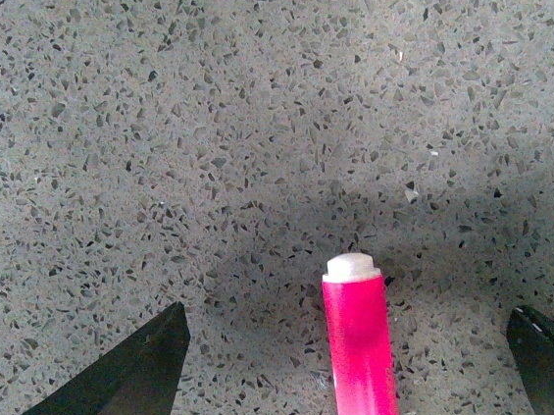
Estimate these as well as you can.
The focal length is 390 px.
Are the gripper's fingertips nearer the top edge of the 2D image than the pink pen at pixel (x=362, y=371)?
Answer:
yes
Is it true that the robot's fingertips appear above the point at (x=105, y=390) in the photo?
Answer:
yes
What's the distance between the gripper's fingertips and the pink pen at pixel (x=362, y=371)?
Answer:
1.5 cm
